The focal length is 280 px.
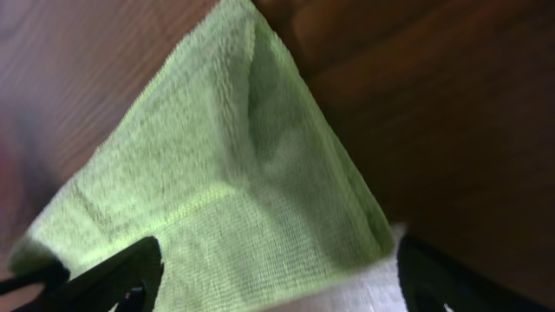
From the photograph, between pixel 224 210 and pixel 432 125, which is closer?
pixel 432 125

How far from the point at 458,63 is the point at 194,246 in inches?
5.49

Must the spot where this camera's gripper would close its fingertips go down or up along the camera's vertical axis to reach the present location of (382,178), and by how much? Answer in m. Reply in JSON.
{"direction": "up", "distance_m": 0.026}

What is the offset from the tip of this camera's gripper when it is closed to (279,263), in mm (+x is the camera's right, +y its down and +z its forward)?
(2, 12, 27)

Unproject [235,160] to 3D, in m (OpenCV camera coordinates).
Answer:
(-0.017, 0.003, 0.124)

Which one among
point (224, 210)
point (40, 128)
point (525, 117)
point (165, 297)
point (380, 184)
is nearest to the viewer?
point (525, 117)

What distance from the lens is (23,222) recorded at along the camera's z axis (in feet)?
0.96

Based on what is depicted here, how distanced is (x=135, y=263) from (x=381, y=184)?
8.3cm

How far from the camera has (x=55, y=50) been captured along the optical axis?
0.22 m

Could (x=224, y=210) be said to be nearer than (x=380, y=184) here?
No

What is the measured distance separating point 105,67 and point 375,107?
7.04 inches

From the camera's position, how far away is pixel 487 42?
3.20 inches

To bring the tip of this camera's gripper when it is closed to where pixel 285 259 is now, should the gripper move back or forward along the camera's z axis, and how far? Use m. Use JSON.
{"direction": "forward", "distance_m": 0.025}

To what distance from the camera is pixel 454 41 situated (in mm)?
85

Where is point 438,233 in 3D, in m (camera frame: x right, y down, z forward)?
(0.054, 0.026, 0.092)

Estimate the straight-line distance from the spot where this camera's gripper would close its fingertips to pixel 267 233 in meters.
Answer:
0.03

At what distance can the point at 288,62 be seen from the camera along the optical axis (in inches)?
4.49

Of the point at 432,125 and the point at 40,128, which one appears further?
the point at 40,128

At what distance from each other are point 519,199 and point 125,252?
116 mm

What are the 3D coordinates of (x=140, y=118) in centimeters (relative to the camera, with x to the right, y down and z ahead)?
(-7.7, -2.1, 16.0)

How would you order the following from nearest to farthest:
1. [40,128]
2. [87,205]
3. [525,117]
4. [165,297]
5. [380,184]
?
[525,117], [380,184], [165,297], [87,205], [40,128]

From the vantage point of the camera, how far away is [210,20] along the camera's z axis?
131mm

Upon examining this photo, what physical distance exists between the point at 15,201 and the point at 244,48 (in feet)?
1.11

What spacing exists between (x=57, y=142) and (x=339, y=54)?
0.25 m

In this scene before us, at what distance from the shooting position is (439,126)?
89 millimetres

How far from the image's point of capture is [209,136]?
0.13 m

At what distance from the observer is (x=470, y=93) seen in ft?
0.28
